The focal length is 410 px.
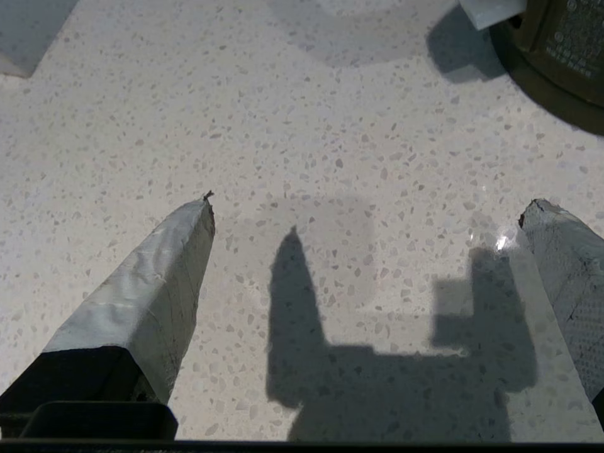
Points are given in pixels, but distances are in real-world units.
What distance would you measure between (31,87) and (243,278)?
0.195m

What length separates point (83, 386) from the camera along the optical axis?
0.071 meters

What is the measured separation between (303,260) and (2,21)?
0.228 m

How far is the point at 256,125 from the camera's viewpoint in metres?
0.208

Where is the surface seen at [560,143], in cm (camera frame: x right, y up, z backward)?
(11.1, 3.6, -16.3)

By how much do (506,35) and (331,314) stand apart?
0.475ft

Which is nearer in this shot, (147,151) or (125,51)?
(147,151)

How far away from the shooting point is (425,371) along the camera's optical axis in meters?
0.148

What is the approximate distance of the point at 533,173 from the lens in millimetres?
162

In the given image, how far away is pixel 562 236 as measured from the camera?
9.8cm

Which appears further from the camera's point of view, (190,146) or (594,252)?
(190,146)

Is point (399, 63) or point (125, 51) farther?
point (125, 51)

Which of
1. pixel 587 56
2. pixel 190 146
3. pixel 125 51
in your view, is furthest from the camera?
pixel 125 51

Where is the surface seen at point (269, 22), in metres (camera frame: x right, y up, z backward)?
(-0.017, 0.116, -0.232)

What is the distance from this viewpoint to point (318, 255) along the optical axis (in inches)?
6.91

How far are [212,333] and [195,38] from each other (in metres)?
0.171

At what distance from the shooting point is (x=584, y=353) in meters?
0.086

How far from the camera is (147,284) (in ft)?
0.307

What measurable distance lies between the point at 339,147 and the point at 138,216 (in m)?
0.105

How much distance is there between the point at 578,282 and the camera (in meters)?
0.090

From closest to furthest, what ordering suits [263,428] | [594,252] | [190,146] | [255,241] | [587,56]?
[594,252] → [587,56] → [263,428] → [255,241] → [190,146]

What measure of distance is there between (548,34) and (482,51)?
0.050m

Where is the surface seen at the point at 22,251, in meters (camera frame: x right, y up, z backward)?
(-0.143, -0.013, -0.218)
